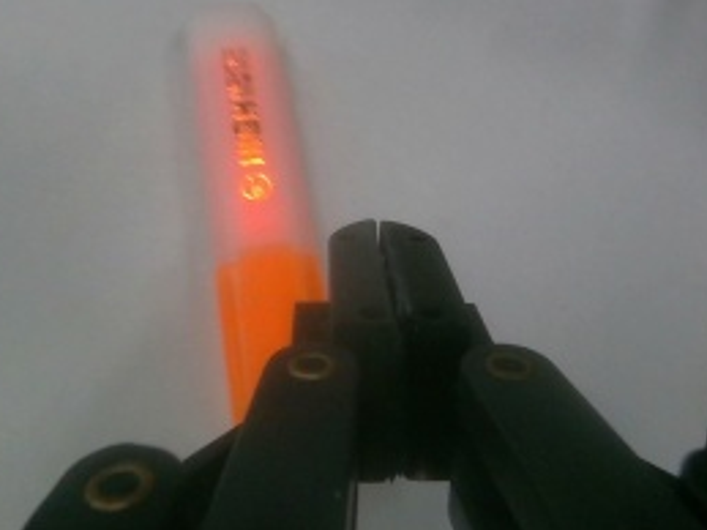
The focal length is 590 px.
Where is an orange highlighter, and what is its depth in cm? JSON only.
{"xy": [268, 277], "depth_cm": 10.5}
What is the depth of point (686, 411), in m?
0.138
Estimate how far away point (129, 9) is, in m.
0.172
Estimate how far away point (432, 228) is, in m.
0.151
